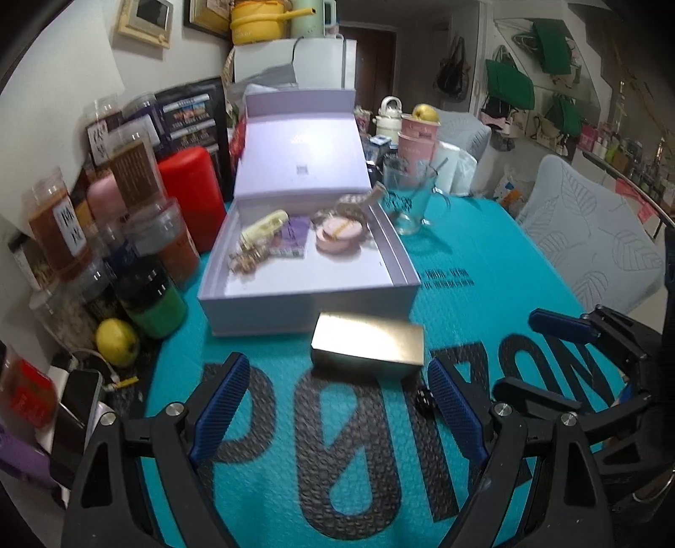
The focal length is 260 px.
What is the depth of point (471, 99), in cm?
139.4
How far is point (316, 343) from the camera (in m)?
0.218
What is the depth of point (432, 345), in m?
0.260
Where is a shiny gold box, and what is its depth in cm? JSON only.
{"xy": [352, 343], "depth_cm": 22.0}
